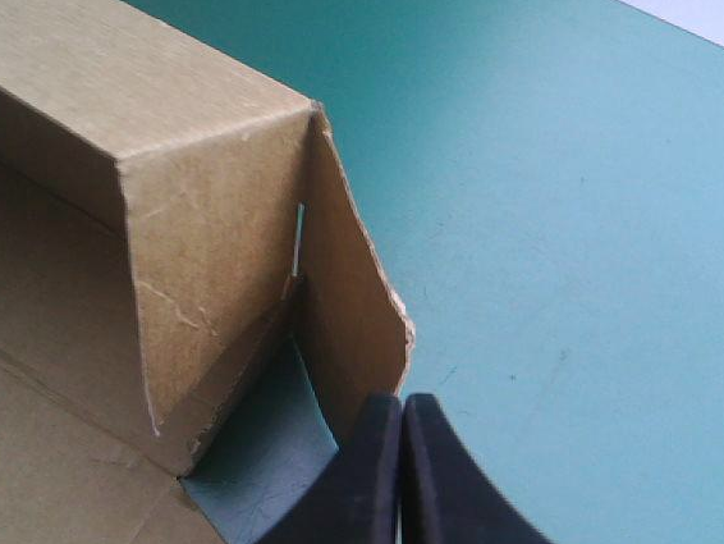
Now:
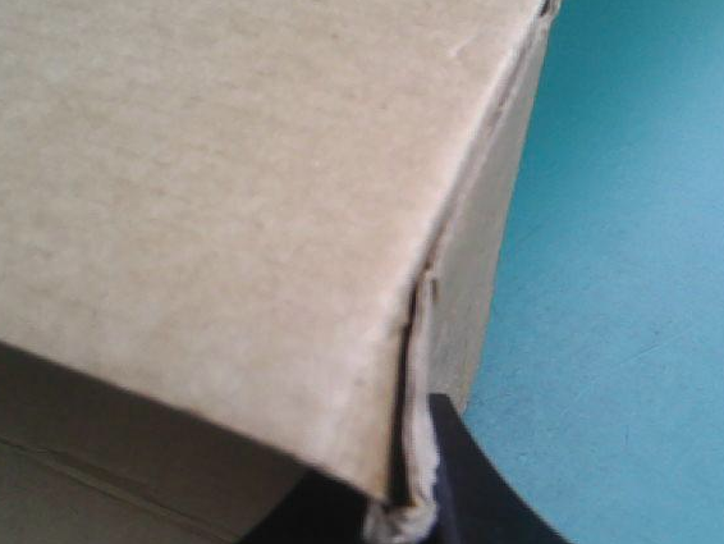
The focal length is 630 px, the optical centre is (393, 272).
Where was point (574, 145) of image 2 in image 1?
[377, 96]
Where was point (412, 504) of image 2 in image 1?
moved
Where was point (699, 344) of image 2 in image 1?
[469, 228]
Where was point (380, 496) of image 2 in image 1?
moved
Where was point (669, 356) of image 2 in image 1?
[450, 238]
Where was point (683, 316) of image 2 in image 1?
[458, 211]
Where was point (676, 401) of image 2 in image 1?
[455, 266]
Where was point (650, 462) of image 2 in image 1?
[440, 307]
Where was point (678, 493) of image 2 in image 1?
[458, 322]
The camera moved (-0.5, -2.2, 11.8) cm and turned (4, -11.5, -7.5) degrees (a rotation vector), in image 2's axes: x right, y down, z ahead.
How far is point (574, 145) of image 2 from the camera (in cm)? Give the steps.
Same point in image 1: (377, 96)
Lens distortion: small
Corrected for the turn = (377, 96) rotated by (-4, 11.5, 7.5) degrees = (524, 148)
Shift in x = 524 - 574 = -50 px
Pixels from centre = 524 - 393 = 131 px
Depth = (focal length · move right - pixels from centre · move ahead) / shift = (630 · (-0.5) - 131 · 11.8) / (-50) = (-315 - 1545.8) / (-50) = -1860.8 / (-50) = 37.2 cm
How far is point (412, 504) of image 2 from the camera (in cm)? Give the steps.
Same point in image 1: it moved, so can't triangulate
Depth ≈ 8.0 cm
